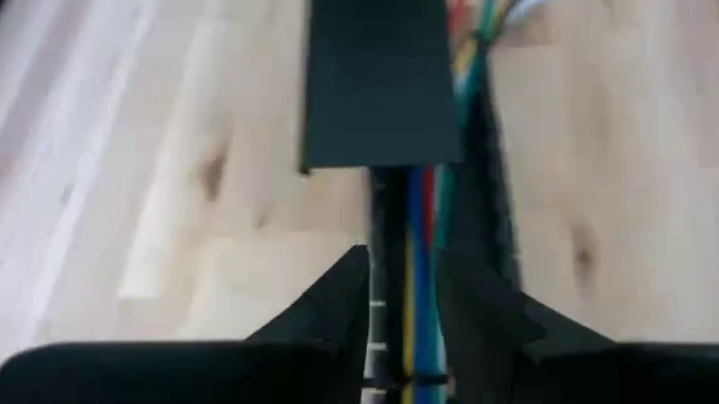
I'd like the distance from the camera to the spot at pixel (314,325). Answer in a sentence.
In camera coordinates, the spot at pixel (314,325) has a depth of 6.4 centimeters.
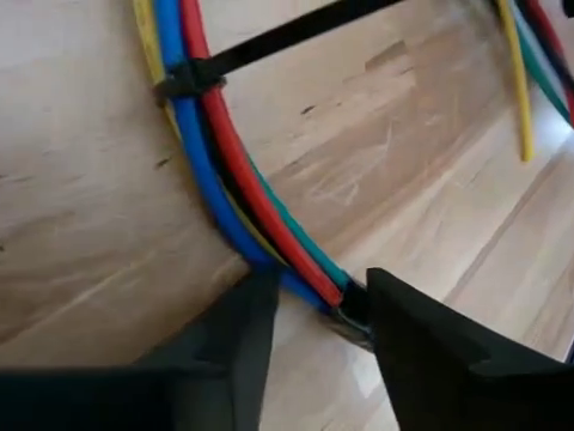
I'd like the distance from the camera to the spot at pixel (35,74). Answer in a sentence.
In camera coordinates, the spot at pixel (35,74) has a depth of 6.9 centimeters.
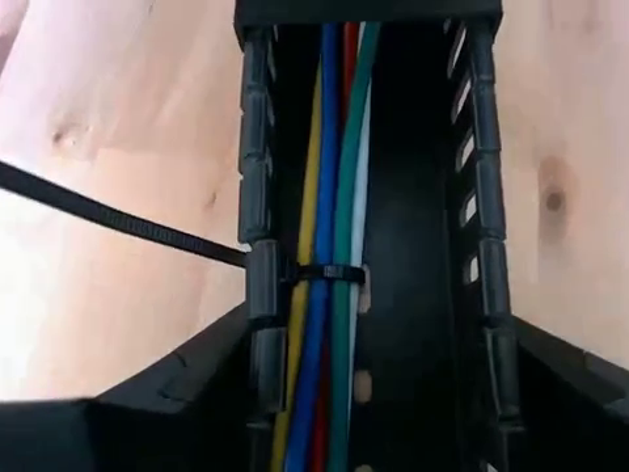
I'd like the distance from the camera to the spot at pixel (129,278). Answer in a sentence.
In camera coordinates, the spot at pixel (129,278) has a depth of 11.7 centimeters.
